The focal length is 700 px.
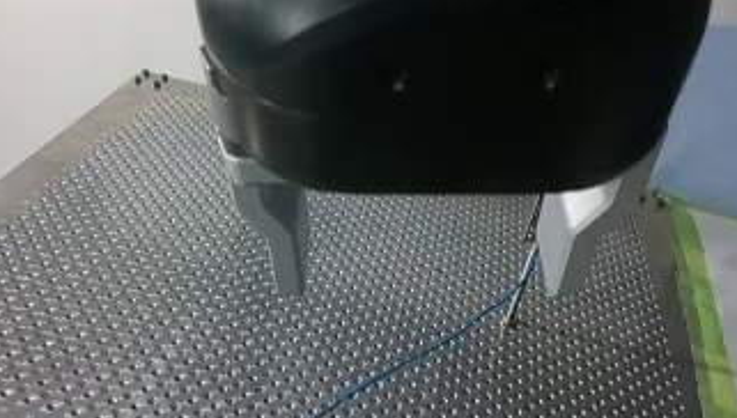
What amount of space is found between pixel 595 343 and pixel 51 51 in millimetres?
1435

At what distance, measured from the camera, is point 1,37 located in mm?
1668

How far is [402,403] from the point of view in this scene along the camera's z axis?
0.614 meters

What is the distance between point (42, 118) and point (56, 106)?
0.201 ft

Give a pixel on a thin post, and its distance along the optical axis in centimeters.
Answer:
[520,288], 70.7 centimeters

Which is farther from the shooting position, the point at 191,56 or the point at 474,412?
the point at 191,56

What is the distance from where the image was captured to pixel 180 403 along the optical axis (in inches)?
22.61

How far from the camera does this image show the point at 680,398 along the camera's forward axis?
0.679 metres

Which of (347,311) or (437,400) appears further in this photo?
(347,311)

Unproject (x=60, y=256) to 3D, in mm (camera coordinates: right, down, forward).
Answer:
(-311, 48, 709)

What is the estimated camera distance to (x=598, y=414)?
2.105ft

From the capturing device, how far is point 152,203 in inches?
32.05

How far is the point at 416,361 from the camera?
0.661m

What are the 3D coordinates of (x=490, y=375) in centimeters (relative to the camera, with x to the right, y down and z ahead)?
(11.7, 16.0, 66.3)

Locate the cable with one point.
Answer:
[396,366]

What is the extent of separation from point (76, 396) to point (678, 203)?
85.8cm

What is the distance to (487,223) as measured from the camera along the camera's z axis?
899 millimetres

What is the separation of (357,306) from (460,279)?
13.7 centimetres
